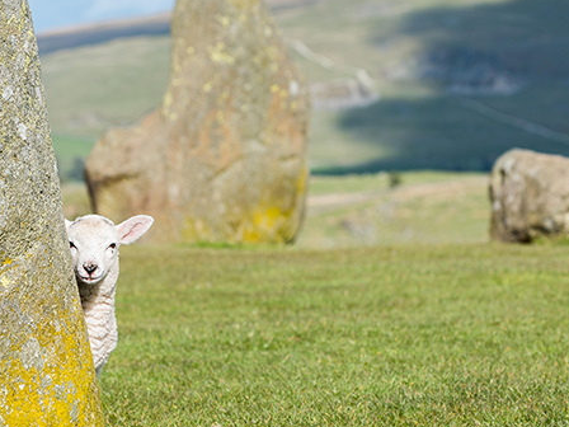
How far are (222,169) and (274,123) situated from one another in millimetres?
1902

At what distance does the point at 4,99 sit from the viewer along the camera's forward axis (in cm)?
480

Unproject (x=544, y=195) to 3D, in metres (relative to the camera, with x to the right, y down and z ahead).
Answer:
(6.10, -0.44, 22.13)

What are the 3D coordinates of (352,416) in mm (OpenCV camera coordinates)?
(508, 1519, 7022)

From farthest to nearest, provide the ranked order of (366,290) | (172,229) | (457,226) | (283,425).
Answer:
(457,226) → (172,229) → (366,290) → (283,425)

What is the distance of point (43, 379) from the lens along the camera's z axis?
4813mm

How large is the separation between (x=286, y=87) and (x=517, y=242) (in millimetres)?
7097

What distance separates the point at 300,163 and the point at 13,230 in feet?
65.6

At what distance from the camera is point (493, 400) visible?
24.1ft

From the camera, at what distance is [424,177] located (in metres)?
64.4

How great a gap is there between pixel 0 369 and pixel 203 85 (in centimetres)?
1977

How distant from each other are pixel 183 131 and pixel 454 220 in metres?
19.3

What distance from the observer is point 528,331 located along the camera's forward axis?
34.8 feet

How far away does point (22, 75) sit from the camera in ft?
16.2

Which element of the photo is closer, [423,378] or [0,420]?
[0,420]

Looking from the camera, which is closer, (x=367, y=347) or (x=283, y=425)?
(x=283, y=425)

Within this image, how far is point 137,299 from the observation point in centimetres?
1382

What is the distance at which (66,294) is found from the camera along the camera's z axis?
199 inches

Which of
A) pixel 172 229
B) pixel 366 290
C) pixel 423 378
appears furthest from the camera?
pixel 172 229

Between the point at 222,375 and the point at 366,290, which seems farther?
the point at 366,290

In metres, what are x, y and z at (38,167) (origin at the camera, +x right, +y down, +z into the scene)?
(-1.33, -0.25, 4.96)

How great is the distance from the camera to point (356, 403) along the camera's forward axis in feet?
24.4

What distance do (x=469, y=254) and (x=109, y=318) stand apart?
13246 mm
